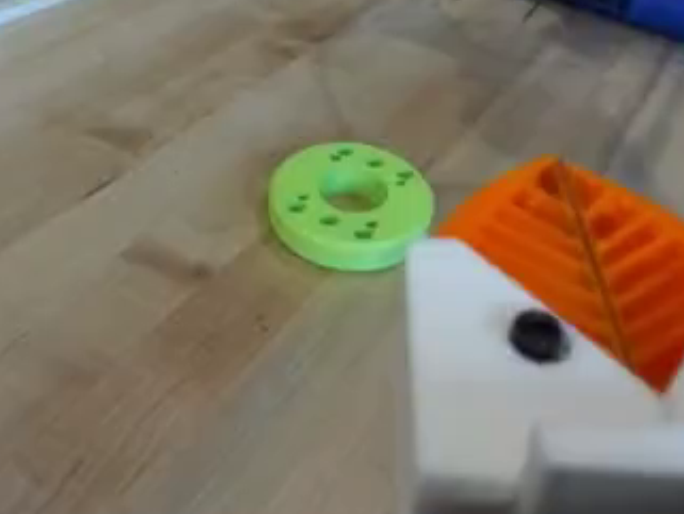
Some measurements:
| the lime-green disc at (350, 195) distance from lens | 0.439 meters. |
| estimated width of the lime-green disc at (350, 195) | 0.088 meters. |
